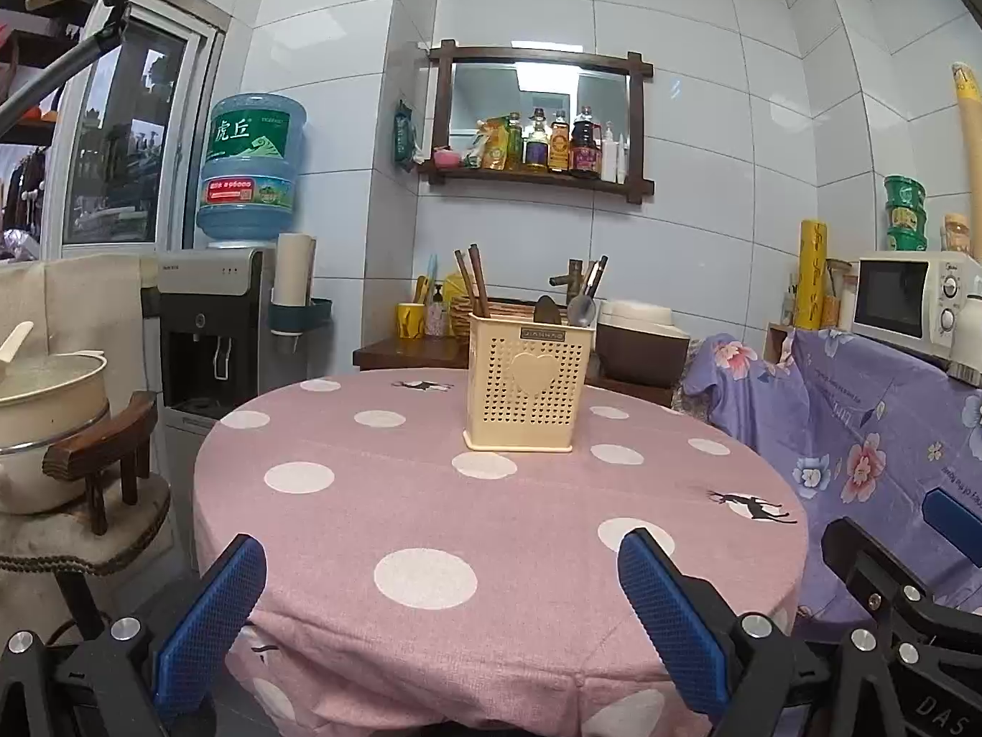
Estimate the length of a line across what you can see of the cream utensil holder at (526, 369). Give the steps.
Physical span ≈ 13.6 cm
Edges: (468, 382), (582, 389)
Span in the image = √((582 − 468)² + (389 − 382)²) = 114 px
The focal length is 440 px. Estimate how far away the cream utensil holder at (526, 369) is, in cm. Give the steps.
Distance = focal length × physical span ÷ span in the image = 440 × 13.6 ÷ 114 = 52.5 cm
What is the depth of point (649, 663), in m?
0.21
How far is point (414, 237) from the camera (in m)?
1.43
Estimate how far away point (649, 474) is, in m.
0.47
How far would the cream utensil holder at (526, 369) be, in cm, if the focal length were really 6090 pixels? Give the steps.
Distance = focal length × physical span ÷ span in the image = 6090 × 13.6 ÷ 114 = 726.5 cm
